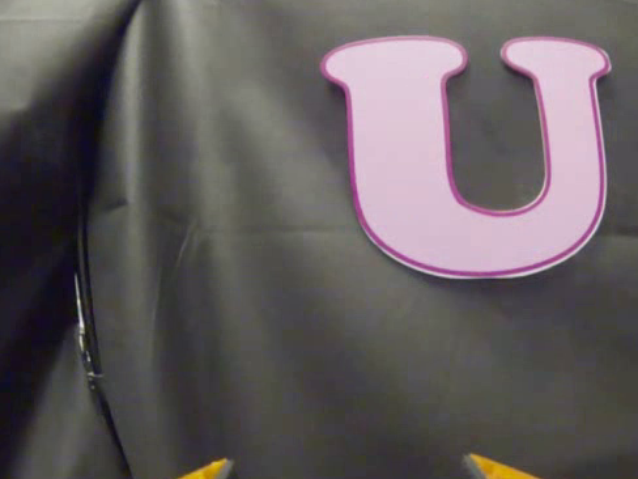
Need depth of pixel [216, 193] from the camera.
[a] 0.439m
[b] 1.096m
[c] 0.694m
a
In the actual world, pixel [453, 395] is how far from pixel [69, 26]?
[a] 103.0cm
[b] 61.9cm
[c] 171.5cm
b
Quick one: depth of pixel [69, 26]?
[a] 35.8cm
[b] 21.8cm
a
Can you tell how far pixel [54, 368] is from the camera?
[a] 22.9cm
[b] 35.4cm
b
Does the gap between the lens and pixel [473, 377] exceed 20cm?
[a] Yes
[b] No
a
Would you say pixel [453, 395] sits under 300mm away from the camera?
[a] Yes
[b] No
b
